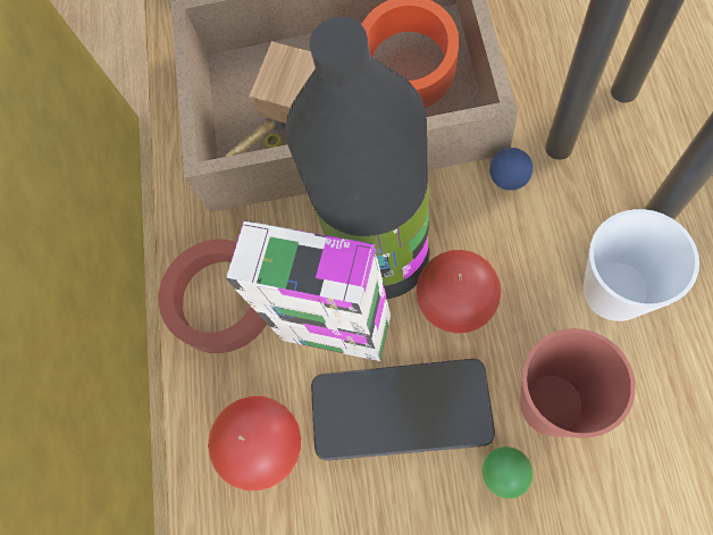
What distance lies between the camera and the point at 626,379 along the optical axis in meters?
0.468

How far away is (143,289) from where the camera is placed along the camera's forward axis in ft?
4.357

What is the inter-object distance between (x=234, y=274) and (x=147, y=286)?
956 millimetres

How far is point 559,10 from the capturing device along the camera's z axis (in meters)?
0.701

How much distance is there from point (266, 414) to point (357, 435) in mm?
87

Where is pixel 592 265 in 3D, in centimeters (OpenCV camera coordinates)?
(18.3, -0.2, 51.8)

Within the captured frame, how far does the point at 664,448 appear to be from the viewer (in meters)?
0.548

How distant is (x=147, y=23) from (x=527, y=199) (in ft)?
1.535

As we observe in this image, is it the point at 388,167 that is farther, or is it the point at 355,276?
the point at 355,276

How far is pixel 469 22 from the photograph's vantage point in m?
0.659

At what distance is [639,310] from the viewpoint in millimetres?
520

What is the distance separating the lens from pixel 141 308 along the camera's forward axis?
1.299 meters

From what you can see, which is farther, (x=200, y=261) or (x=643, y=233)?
(x=200, y=261)

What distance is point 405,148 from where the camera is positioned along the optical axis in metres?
0.394

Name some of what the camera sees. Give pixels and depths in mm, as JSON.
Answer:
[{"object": "ball", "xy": [508, 473], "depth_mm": 517}, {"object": "phone", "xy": [402, 410], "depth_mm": 573}, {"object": "block", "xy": [280, 80], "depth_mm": 613}, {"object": "cup", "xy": [638, 265], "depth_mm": 589}]

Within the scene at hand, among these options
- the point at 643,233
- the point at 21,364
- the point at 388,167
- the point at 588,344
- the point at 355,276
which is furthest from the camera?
the point at 21,364

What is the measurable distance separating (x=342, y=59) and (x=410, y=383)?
0.323 m

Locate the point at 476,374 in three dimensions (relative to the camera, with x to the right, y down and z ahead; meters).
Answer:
(0.103, 0.092, 0.577)
